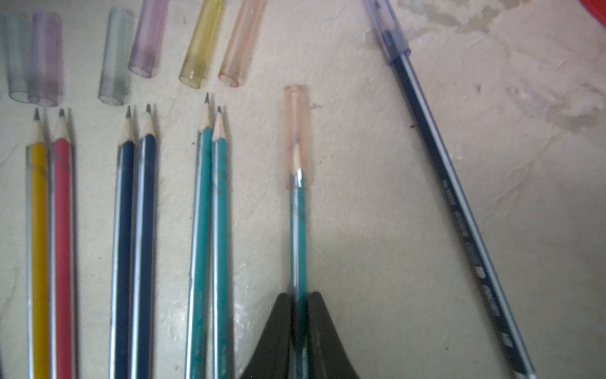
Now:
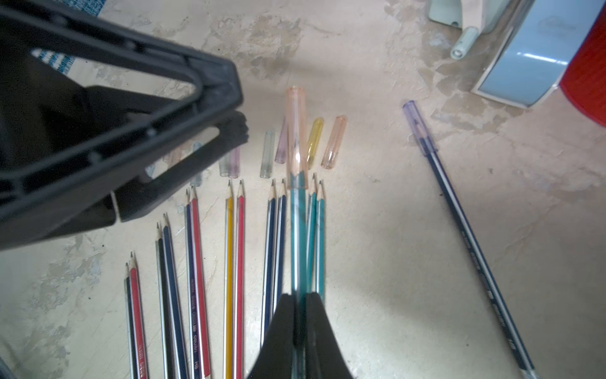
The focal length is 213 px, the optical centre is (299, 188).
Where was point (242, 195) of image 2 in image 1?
[67, 139]
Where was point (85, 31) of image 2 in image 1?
moved
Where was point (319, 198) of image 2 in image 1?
[217, 137]
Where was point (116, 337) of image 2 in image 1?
out of view
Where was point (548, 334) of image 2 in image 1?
[544, 315]
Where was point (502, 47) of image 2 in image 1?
out of view
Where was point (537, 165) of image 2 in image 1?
[535, 80]
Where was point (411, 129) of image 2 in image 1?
[370, 21]
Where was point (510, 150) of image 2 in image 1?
[503, 58]
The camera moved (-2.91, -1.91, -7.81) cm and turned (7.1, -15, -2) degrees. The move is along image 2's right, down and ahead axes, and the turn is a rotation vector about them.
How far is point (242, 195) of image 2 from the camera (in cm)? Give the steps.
In image 1: (67, 139)
Lens distortion: small
Corrected for the turn = (67, 139) rotated by (-7.1, 15, 2) degrees = (167, 168)
Disparity in x = 167 - 242 = -75 px
Pixels from centre = 167 - 299 = -132 px
Depth = (focal length × move right - pixels from centre × move ahead) / disparity = (213 × (-2.91) - (-132) × (-7.81)) / (-75) = (-619.83 - 1030.92) / (-75) = -1650.75 / (-75) = 22.0 cm
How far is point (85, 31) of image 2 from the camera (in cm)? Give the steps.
In image 1: it moved, so can't triangulate
Estimated depth ≈ 6.9 cm
